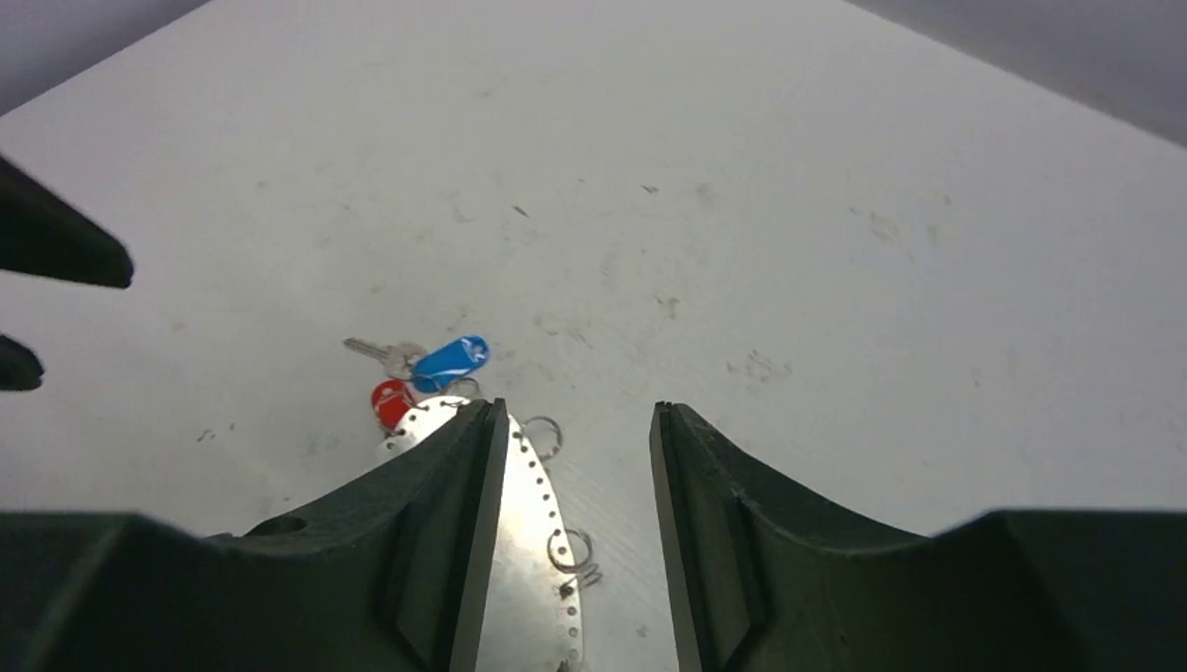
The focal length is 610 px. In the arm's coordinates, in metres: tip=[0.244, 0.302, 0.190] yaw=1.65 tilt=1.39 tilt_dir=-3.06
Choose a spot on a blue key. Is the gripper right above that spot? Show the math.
Blue key: at (451, 360)
Spot straight below the gripper: (594, 550)
Gap right in the picture ≈ -0.086 m
Gap up in the picture ≈ 0.110 m
Picture right, in the arm's axes = (cos(yaw), sin(yaw)) = (cos(1.65), sin(1.65)) = (-0.079, 0.997)
Picture up, in the arm's axes = (-sin(yaw), cos(yaw)) = (-0.997, -0.079)
Move = gap right × picture right + gap up × picture up = -0.086 × (-0.079, 0.997) + 0.110 × (-0.997, -0.079) = (-0.103, -0.094) m
Goal = tip + move = (0.244, 0.302) + (-0.103, -0.094) = (0.141, 0.208) m
Distance to move = √((-0.103)² + (-0.094)²) = 0.139 m
Lined up (within 0.02 m)? 0.139 ≥ 0.02, so no
